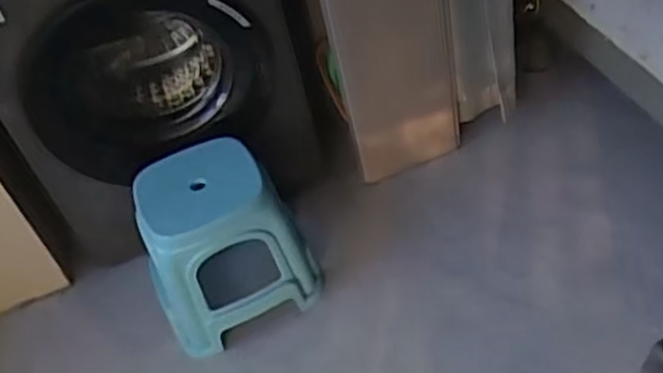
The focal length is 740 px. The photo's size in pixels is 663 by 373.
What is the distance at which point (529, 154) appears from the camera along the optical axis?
1793 millimetres

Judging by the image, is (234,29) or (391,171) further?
(391,171)

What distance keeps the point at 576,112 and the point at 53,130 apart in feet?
4.098

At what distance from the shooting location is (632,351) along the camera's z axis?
1432mm

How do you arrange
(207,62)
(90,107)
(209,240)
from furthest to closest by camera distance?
(207,62) > (90,107) > (209,240)

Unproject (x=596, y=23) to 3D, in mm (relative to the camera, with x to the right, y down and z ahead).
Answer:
(624, -382, 1655)

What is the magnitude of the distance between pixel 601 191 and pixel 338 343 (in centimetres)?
71.8

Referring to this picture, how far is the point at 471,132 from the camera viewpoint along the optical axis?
185.0 centimetres

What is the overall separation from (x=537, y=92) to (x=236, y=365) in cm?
103.5

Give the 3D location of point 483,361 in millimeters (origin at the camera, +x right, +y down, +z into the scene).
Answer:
(301, 344, 1448)

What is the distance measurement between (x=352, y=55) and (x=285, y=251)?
452mm

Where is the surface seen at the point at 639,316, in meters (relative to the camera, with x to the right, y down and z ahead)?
(0.643, 0.272, 1.486)

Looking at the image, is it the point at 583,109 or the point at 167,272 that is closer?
the point at 167,272

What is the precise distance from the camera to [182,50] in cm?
188.1

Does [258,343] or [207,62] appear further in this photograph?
[207,62]

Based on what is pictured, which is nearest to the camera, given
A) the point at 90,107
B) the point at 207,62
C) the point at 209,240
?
the point at 209,240

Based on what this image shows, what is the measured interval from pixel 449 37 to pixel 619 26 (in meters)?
0.391

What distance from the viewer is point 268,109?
5.413 feet

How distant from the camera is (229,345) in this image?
5.187ft

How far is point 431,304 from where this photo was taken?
61.04 inches

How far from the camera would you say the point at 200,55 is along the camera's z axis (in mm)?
1841

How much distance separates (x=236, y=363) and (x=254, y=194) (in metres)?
0.344

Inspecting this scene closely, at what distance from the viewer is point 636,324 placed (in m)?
1.472
